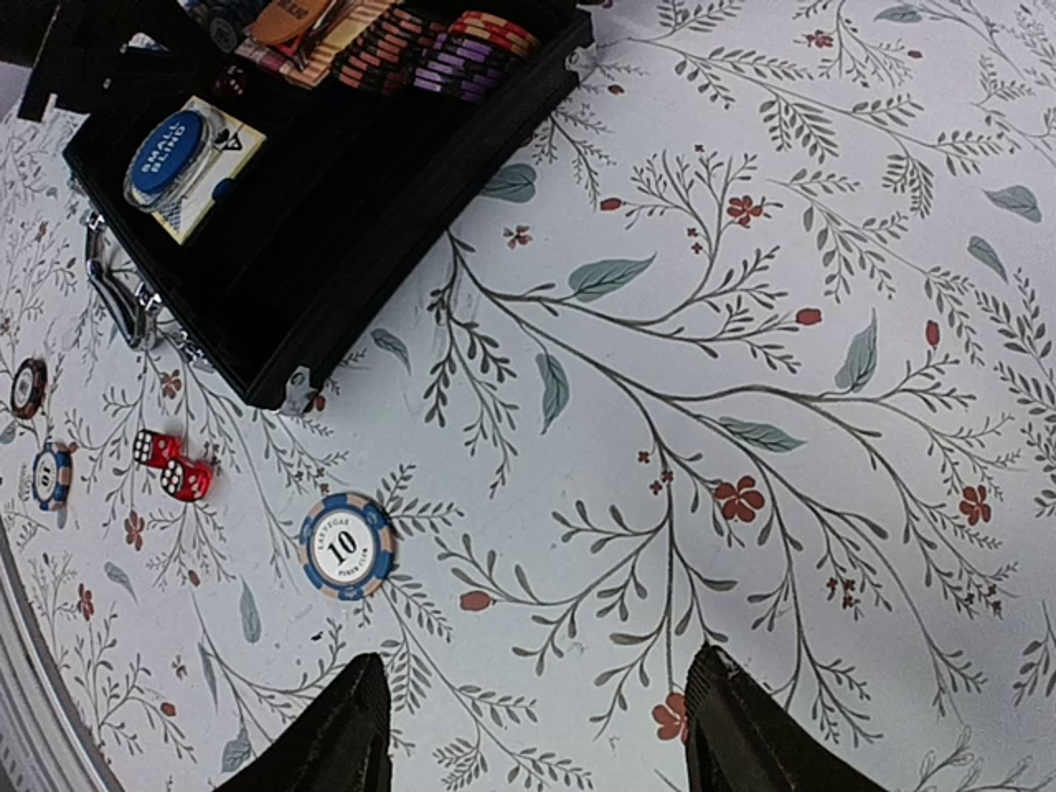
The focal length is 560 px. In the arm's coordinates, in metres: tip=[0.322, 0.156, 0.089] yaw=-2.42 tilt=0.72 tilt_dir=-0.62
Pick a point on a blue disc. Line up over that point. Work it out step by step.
Blue disc: at (167, 152)
Where the gripper would land: (588, 616)
Error right in the image ≈ -0.190 m
Error up in the image ≈ 0.202 m
Image right, in the arm's axes = (cos(yaw), sin(yaw)) = (cos(-2.42), sin(-2.42)) = (-0.751, -0.661)
Image up, in the arm's axes = (-sin(yaw), cos(yaw)) = (0.661, -0.751)
Move = error right × image right + error up × image up = -0.190 × (-0.751, -0.661) + 0.202 × (0.661, -0.751) = (0.276, -0.026) m
Goal = tip + move = (0.322, 0.156) + (0.276, -0.026) = (0.598, 0.130) m
Length of the move = √(0.276² + (-0.026)²) = 0.277 m
Already lined up (within 0.02 m)? 0.277 ≥ 0.02, so no
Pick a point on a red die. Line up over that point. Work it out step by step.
Red die: at (152, 449)
Where the gripper would land: (588, 616)
Error right in the image ≈ -0.186 m
Error up in the image ≈ 0.060 m
Image right, in the arm's axes = (cos(yaw), sin(yaw)) = (cos(-2.42), sin(-2.42)) = (-0.751, -0.661)
Image up, in the arm's axes = (-sin(yaw), cos(yaw)) = (0.661, -0.751)
Move = error right × image right + error up × image up = -0.186 × (-0.751, -0.661) + 0.060 × (0.661, -0.751) = (0.179, 0.078) m
Goal = tip + move = (0.322, 0.156) + (0.179, 0.078) = (0.501, 0.234) m
Length of the move = √(0.179² + 0.078²) = 0.195 m
Already lined up (within 0.02 m)? 0.195 ≥ 0.02, so no
